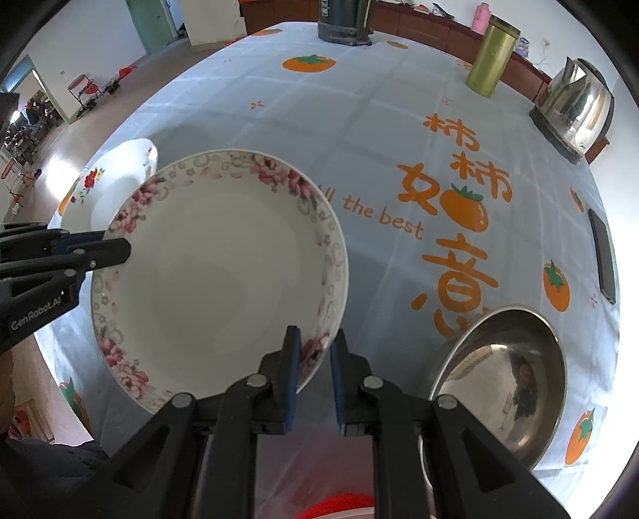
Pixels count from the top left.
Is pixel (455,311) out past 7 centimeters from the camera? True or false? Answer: True
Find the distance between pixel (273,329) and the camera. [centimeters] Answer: 14.2 centimeters or so.
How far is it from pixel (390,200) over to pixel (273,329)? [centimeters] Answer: It comes to 14.6 centimeters.
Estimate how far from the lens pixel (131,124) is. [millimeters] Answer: It's roughly 281 millimeters from the lens.
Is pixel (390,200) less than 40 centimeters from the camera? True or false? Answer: True
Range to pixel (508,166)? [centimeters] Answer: I'd say 21.9 centimeters.
